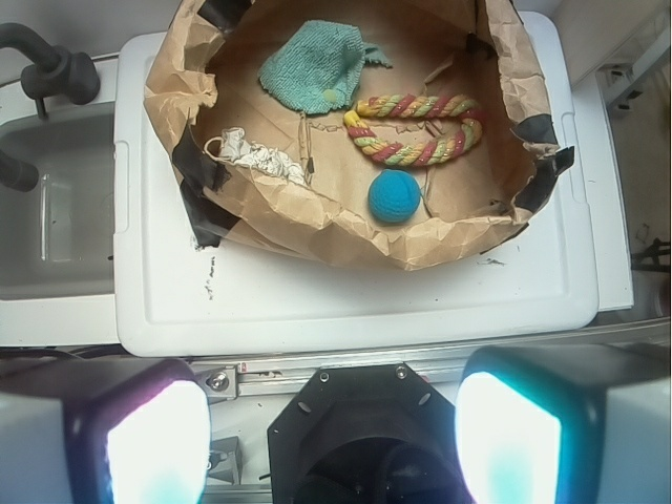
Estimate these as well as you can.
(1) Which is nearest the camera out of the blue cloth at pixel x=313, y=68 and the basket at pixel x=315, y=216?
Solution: basket
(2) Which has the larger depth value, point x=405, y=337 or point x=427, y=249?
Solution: point x=405, y=337
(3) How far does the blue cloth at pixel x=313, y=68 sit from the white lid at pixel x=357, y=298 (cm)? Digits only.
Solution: 19.0
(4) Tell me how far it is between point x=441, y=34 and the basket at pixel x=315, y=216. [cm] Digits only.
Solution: 22.9
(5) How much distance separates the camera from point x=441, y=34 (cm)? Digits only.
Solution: 28.8
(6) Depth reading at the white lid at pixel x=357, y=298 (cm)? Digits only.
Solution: 28.1
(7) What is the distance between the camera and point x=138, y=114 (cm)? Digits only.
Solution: 29.3
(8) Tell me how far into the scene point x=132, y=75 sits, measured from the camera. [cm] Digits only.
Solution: 29.4
